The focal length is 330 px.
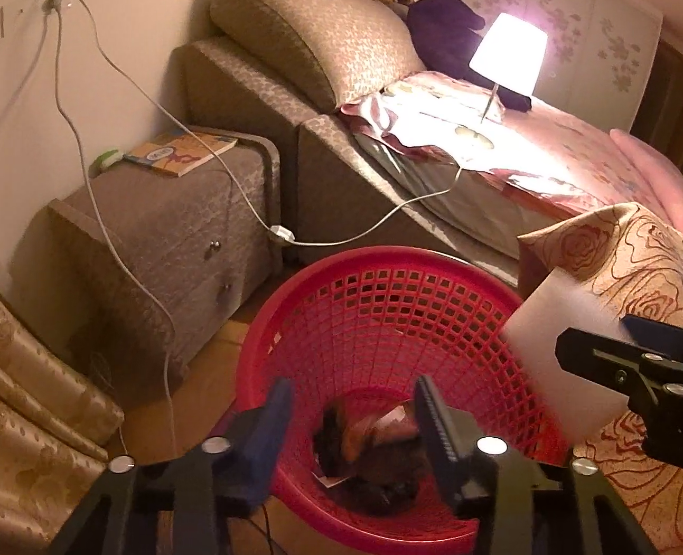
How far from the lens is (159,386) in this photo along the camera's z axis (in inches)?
27.28

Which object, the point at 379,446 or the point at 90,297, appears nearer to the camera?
the point at 379,446

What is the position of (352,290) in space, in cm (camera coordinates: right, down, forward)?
(0.8, 1.0, 24.8)

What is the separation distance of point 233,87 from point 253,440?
828mm

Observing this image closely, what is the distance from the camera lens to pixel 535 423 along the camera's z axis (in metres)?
0.18

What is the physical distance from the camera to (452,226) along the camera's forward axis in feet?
2.37

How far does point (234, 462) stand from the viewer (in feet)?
0.22

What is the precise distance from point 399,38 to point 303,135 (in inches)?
30.21

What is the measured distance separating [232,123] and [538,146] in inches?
34.41

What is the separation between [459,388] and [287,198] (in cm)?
68.0

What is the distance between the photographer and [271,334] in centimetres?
19.4

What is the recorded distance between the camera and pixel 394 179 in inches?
29.03

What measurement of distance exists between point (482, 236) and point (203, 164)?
2.096ft

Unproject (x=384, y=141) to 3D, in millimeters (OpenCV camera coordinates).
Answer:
(97, -319, 711)

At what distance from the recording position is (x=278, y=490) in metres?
0.12

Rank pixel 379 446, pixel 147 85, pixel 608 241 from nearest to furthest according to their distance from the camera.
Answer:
pixel 379 446 < pixel 608 241 < pixel 147 85

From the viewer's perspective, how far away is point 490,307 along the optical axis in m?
0.23

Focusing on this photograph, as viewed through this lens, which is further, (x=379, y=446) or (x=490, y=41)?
(x=490, y=41)

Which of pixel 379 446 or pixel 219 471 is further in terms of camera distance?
pixel 379 446

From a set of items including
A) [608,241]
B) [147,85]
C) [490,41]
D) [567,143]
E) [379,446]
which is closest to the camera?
[379,446]

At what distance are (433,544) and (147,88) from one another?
3.258 ft

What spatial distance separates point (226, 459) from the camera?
0.07 metres

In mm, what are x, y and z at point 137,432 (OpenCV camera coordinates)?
(-490, 353, 598)
